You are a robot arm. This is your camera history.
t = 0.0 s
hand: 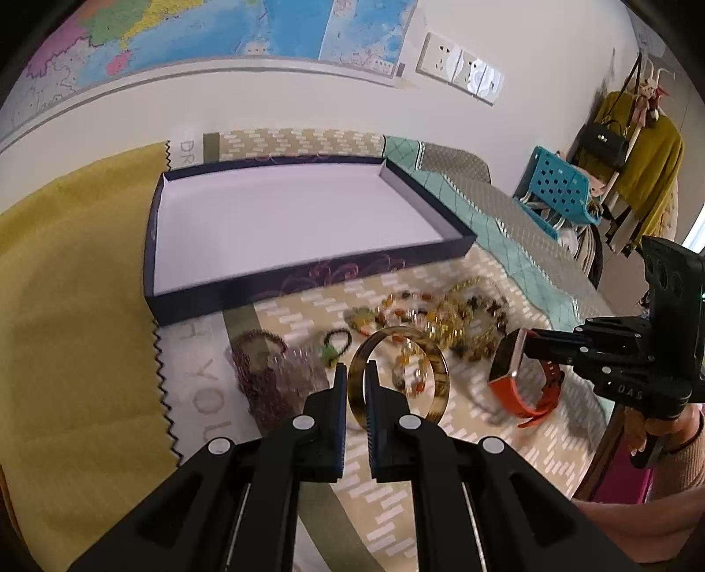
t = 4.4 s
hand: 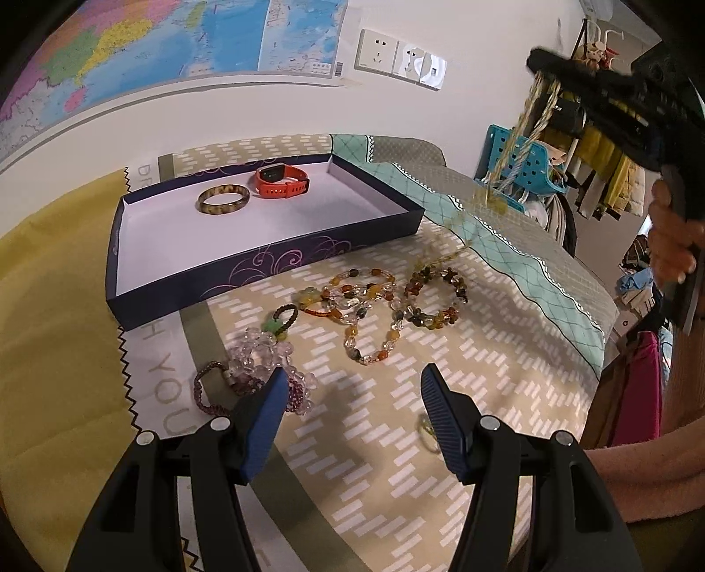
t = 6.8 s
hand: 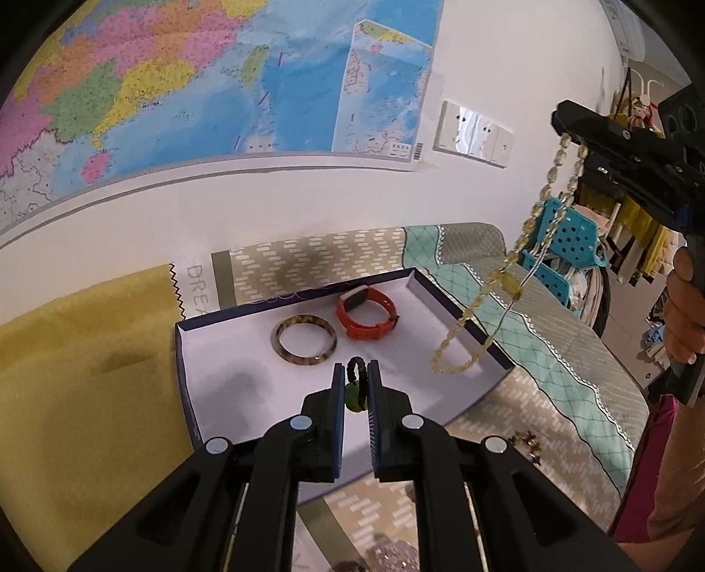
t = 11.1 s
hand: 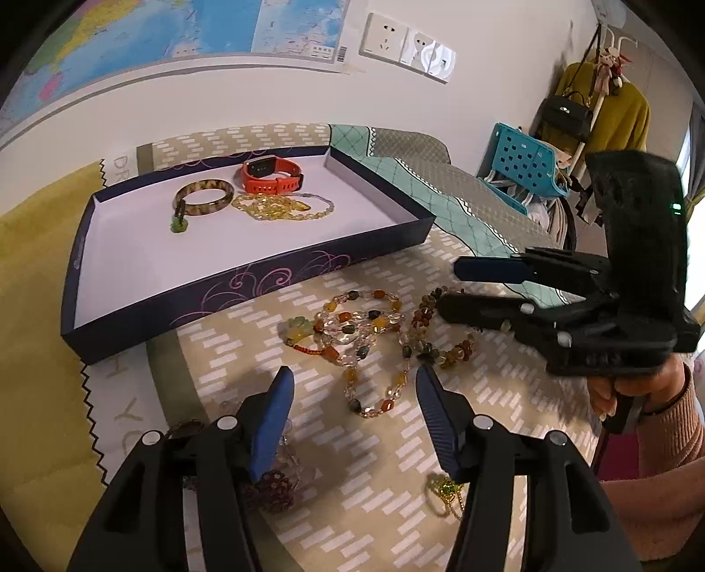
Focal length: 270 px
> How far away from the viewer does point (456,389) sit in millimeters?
155 mm from the camera.
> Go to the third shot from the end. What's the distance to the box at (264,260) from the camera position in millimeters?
Close to 187 mm.
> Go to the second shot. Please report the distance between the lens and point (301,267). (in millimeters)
It's about 219 mm away.
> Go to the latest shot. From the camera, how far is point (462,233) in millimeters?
Roughly 286 mm.
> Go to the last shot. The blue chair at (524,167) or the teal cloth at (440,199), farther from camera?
The blue chair is the farther one.
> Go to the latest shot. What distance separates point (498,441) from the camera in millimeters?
64 mm or so.
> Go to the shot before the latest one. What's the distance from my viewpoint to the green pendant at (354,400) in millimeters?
That's 123 mm.
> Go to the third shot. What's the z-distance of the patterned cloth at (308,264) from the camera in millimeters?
It's roughly 355 mm from the lens.
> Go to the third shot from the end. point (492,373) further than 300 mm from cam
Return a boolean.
false
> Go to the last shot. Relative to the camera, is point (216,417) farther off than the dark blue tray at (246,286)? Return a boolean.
false
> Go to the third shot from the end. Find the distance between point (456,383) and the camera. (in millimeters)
Depth: 166 mm.
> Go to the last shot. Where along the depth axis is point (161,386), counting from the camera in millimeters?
Point (161,386) sits about 113 mm away.
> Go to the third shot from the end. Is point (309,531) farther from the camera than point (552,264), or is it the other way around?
The farther one is point (552,264).
